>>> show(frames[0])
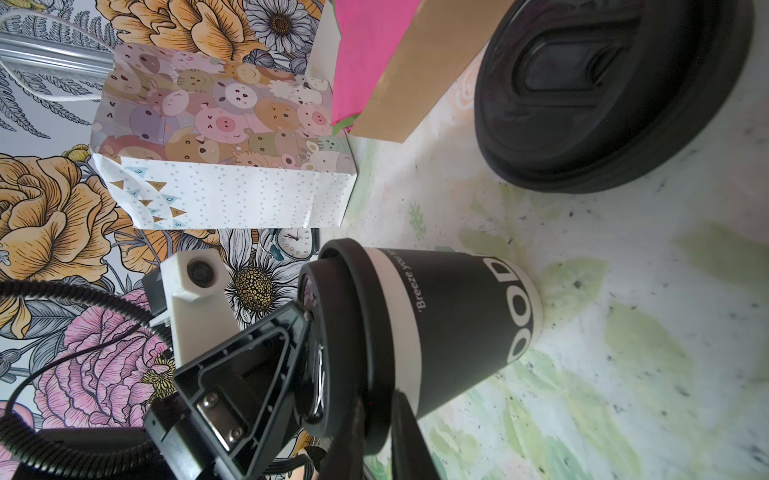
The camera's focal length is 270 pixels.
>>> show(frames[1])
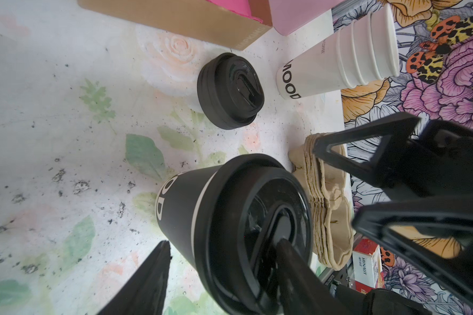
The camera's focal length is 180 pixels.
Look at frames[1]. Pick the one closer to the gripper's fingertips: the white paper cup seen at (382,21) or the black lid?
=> The black lid.
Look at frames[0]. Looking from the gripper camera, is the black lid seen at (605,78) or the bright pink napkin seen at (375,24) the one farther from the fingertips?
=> The bright pink napkin.
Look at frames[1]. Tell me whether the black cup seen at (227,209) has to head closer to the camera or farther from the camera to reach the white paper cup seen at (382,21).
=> Farther.
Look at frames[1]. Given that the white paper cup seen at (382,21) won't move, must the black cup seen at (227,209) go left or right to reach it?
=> Right.
